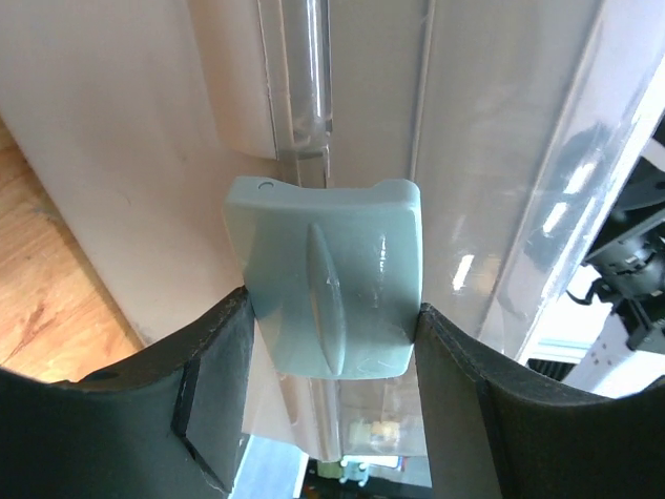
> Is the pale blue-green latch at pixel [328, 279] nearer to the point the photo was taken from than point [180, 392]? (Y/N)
N
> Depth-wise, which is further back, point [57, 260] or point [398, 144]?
point [57, 260]
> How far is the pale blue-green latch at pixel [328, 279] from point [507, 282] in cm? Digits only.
7.7
